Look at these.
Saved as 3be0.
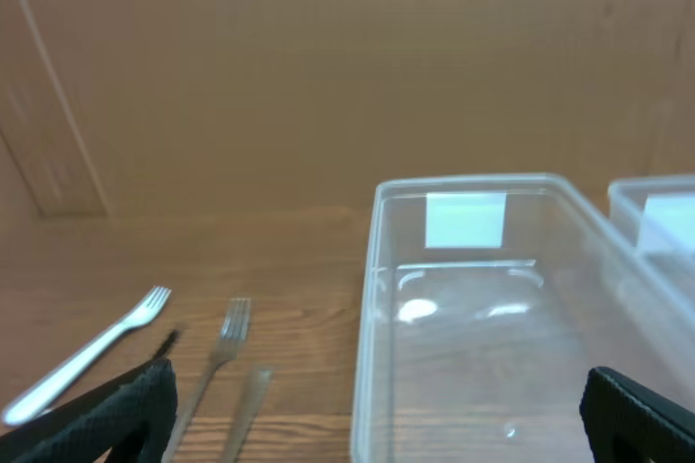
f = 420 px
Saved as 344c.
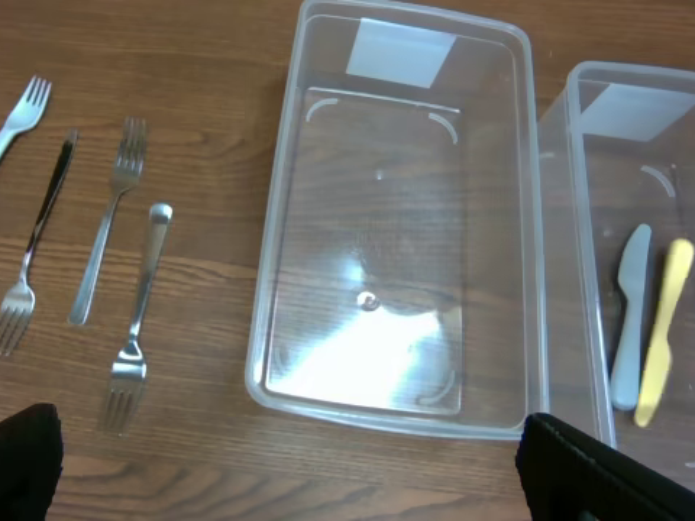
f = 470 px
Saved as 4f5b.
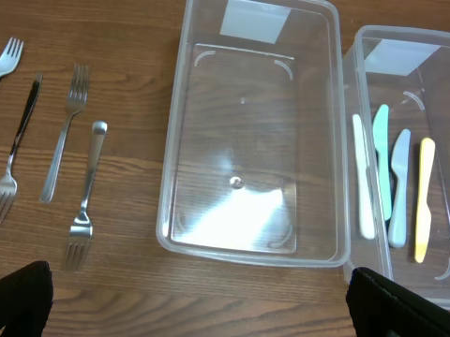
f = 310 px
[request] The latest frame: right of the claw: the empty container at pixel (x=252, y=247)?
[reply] yes
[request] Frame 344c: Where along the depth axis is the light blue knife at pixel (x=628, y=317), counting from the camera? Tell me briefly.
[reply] Roughly 39.7 cm from the viewpoint.
